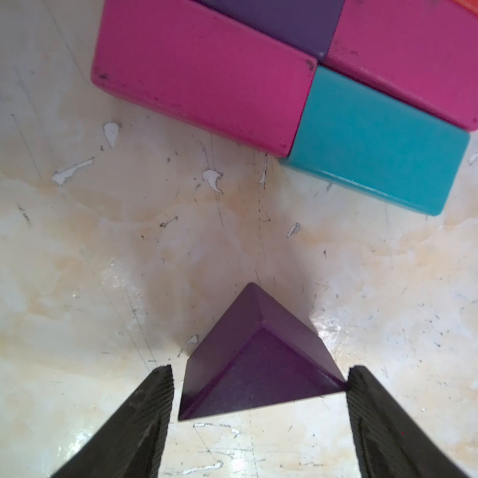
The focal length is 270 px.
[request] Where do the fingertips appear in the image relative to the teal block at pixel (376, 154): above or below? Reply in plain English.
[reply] The fingertips appear below the teal block at pixel (376, 154) in the image.
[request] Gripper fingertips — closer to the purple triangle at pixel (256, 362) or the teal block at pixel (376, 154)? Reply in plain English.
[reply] It would be the purple triangle.
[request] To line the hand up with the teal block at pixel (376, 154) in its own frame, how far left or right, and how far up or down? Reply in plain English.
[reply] Go 4.0 cm right and 6.9 cm up.
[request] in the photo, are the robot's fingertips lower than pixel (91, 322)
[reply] Yes.
